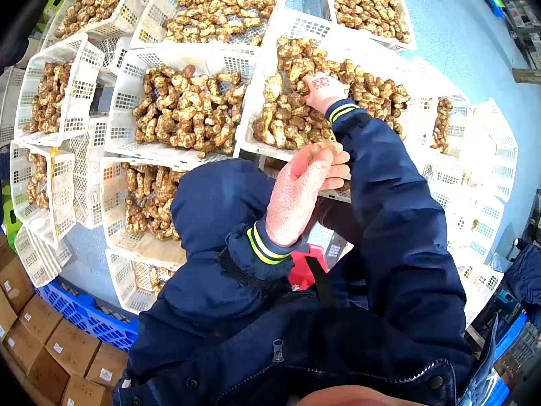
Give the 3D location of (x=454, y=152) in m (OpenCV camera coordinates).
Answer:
(0.884, -0.245, 0.686)

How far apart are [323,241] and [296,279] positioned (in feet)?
0.942

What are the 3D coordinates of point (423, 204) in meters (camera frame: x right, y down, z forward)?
(0.208, 0.002, 0.228)

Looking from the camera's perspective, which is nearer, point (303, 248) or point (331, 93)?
point (331, 93)

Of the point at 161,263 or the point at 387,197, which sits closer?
the point at 387,197

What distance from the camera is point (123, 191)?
68.8 cm

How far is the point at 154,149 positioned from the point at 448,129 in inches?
52.10

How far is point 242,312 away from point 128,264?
2.673ft

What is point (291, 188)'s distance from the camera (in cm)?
23.0

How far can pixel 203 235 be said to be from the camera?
0.276m

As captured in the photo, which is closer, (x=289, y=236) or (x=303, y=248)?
(x=289, y=236)

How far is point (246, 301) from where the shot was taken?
0.782ft

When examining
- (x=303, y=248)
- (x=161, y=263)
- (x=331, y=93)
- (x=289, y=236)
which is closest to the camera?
(x=289, y=236)

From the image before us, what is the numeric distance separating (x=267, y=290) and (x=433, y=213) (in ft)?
0.829

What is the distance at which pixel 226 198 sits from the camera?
0.275 m

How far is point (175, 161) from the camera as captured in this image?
1.823ft

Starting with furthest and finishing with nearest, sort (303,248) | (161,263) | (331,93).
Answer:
(303,248), (161,263), (331,93)

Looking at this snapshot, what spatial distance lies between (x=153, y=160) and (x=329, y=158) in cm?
53.3

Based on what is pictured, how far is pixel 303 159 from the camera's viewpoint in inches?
9.75

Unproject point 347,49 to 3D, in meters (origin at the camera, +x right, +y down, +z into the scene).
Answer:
(0.191, -0.393, 0.396)

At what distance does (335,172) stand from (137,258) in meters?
0.713

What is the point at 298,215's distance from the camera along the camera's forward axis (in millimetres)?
227

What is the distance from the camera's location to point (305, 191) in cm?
22.2
